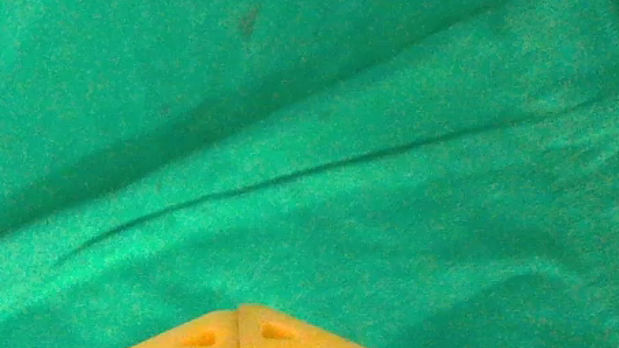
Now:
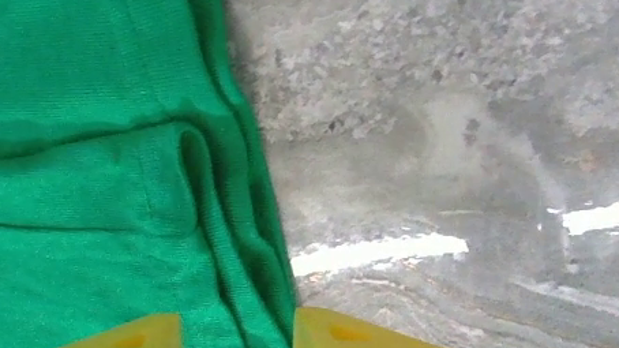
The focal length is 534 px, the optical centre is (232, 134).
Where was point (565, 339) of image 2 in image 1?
out of view
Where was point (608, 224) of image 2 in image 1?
out of view
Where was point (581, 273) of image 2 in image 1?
out of view
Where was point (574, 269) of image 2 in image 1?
out of view
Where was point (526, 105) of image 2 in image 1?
out of view
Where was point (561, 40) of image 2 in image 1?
out of view
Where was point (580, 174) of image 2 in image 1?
out of view
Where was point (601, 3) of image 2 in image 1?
out of view
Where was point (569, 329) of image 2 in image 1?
out of view
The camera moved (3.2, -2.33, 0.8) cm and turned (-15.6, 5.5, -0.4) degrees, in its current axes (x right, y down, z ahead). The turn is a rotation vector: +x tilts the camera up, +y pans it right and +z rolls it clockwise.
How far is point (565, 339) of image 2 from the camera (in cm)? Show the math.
Match in image 1: out of view, so can't triangulate
Estimated depth ≈ 10.9 cm
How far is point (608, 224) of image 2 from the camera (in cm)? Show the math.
Match in image 1: out of view, so can't triangulate
Estimated depth ≈ 9.9 cm
